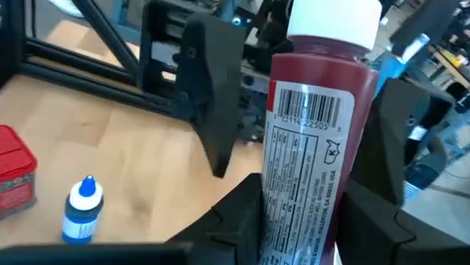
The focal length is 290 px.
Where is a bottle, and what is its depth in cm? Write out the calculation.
Position in the image: (312, 157)
Edges: (264, 133), (359, 143)
Span in pixels = sqrt((359 - 264)^2 + (143 - 133)^2) = 96 px
Real span ≈ 2.9 cm
Distance = focal length * real span / span in pixels = 290 * 2.9 / 96 = 8.8 cm
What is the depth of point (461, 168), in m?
3.544
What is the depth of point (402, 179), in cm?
11.7
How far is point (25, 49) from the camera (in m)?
0.435
